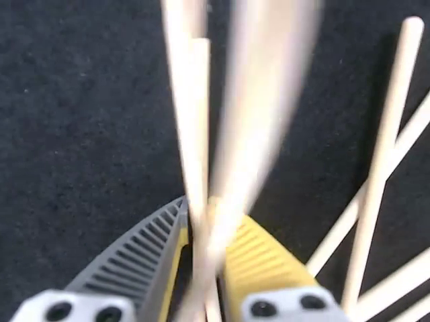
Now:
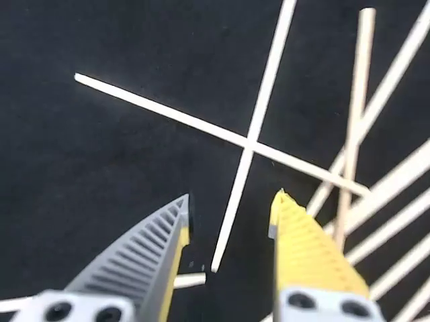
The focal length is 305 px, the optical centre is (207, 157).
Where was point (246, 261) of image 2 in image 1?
out of view
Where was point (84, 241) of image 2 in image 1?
out of view
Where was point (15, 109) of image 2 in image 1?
out of view
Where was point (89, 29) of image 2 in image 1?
out of view
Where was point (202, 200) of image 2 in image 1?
out of view
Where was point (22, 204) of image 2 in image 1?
out of view
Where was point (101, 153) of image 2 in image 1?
out of view
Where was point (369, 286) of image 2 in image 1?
out of view
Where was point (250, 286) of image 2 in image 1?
out of view
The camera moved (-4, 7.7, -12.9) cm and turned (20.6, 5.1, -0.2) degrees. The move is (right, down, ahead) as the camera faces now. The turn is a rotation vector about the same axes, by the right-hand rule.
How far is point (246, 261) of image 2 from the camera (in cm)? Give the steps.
Same point in image 1: out of view, so can't triangulate
Estimated depth ≈ 20.0 cm
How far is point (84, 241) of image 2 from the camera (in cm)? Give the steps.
Same point in image 1: out of view, so can't triangulate
Estimated depth ≈ 19.1 cm
